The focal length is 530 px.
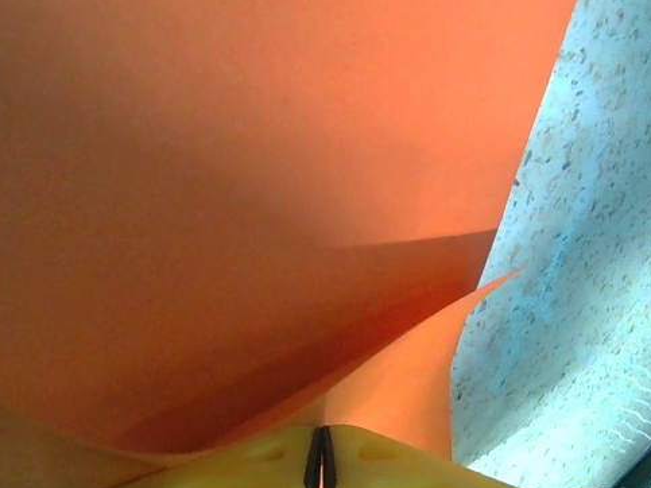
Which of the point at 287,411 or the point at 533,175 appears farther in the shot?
the point at 533,175

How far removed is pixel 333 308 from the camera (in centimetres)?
8.3

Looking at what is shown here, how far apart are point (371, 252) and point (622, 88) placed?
0.264ft

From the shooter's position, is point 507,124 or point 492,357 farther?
point 492,357

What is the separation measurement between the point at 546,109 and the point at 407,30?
45 millimetres

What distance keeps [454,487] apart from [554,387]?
125 mm

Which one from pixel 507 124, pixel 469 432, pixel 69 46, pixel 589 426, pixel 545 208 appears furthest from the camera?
pixel 589 426

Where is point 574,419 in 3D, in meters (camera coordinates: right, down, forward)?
(0.101, 0.071, 0.212)

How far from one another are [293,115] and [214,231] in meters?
0.017

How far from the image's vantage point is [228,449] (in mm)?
77

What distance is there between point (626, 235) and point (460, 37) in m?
0.117

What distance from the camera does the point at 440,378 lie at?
4.55 inches

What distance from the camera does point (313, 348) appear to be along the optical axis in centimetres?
8.3

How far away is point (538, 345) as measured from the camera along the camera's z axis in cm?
15.0

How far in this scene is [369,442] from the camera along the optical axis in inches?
3.14

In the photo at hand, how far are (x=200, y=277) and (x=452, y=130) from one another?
47 millimetres

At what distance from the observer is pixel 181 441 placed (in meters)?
0.072

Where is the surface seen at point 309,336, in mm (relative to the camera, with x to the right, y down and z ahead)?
(-3, 14, 81)

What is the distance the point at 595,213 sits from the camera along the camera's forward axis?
0.459 feet

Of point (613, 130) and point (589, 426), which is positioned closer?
point (613, 130)

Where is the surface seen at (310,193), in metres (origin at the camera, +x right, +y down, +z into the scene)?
(-0.002, -0.007, 0.070)

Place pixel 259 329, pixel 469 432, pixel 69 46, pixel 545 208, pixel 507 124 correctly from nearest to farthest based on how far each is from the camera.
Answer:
1. pixel 69 46
2. pixel 259 329
3. pixel 507 124
4. pixel 545 208
5. pixel 469 432

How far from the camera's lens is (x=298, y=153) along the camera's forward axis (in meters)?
0.066
